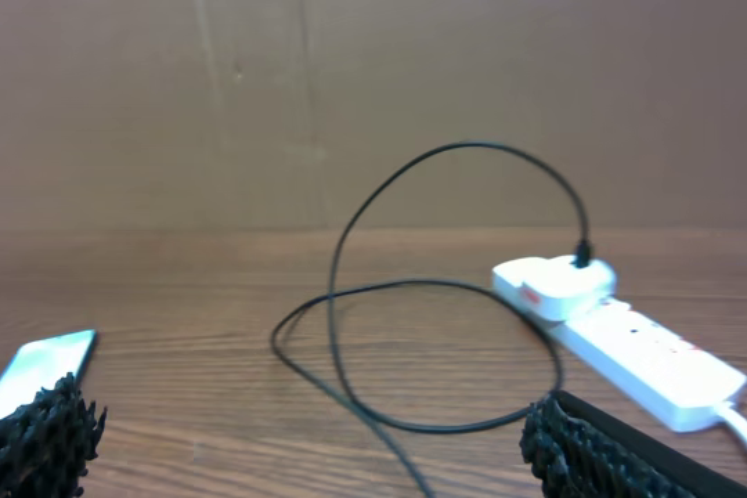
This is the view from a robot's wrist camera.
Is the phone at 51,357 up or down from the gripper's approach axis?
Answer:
Down.
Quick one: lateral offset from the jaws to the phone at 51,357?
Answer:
Left 10.3 in.
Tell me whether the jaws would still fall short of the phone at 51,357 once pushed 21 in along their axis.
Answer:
No.
